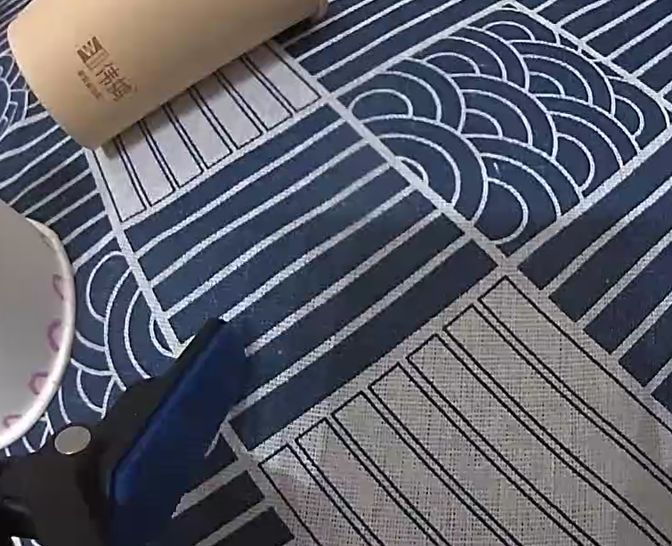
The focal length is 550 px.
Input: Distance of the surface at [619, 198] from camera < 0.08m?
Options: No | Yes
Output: No
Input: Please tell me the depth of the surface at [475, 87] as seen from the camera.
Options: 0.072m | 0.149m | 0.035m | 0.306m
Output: 0.149m
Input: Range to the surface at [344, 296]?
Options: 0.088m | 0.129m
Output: 0.129m
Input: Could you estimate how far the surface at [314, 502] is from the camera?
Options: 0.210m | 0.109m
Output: 0.109m
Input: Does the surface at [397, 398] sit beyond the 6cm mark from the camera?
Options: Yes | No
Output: Yes
